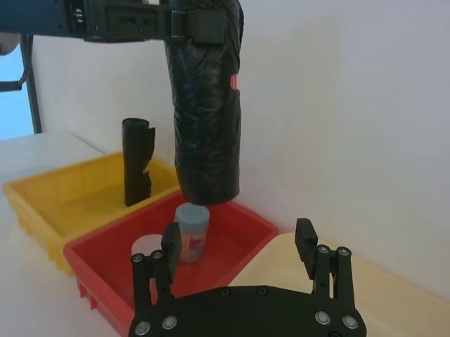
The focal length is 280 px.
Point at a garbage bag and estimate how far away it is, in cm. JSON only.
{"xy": [204, 70], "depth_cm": 17.6}
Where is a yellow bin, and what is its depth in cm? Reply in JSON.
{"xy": [61, 203], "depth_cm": 49.2}
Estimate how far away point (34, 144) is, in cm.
67.5
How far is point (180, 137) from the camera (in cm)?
19.7
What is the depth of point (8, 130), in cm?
102.9
